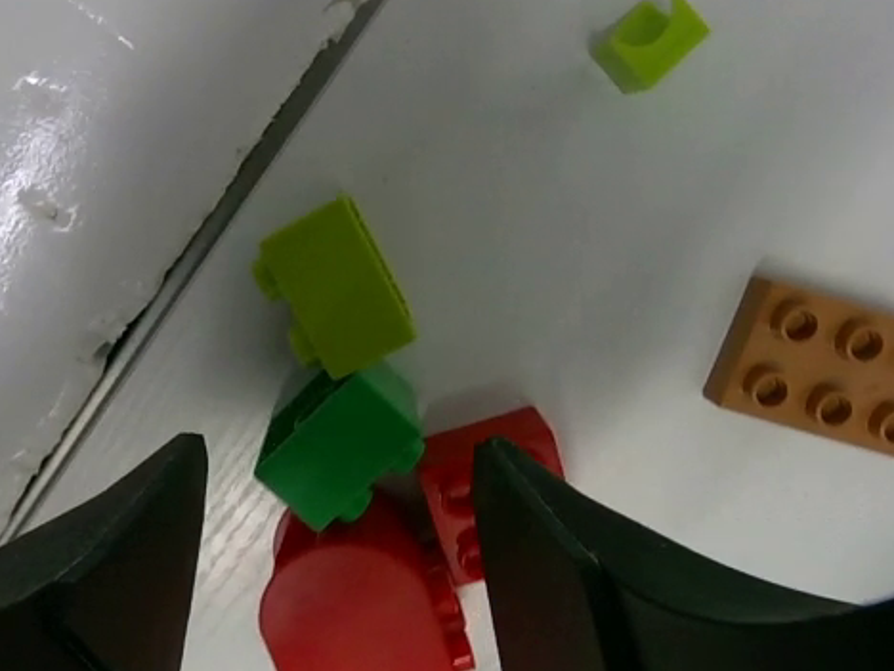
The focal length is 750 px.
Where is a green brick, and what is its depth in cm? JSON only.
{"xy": [321, 262], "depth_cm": 14.5}
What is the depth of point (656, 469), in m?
0.188
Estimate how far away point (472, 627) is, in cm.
19.9
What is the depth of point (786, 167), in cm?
16.9
